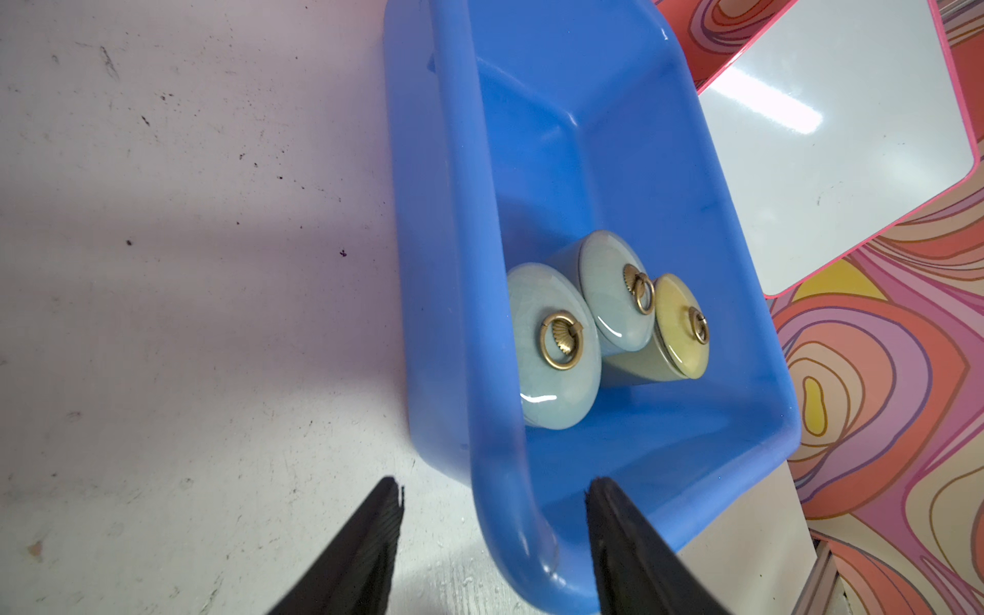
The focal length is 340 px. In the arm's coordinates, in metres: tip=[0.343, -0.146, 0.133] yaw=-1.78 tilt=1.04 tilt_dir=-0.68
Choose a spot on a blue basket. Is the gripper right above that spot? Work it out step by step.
Blue basket: pixel (551, 139)
Where the gripper would land: (494, 497)
Offset right in the image ≈ 0.164 m
Offset up in the image ≈ 0.322 m
Image right, in the arm's axes = (cos(yaw), sin(yaw)) = (cos(-1.78), sin(-1.78)) = (-0.208, -0.978)
Image up, in the arm's axes = (-sin(yaw), cos(yaw)) = (0.978, -0.208)
Move = offset right * image right + offset up * image up = 0.164 * (-0.208, -0.978) + 0.322 * (0.978, -0.208) = (0.281, -0.227) m
Goal = tip + move = (0.343, -0.146) + (0.281, -0.227) = (0.624, -0.373) m
Length of the move = sqrt(0.281^2 + (-0.227)^2) = 0.361 m
Lined up (within 0.02 m)? 0.361 >= 0.02, so no
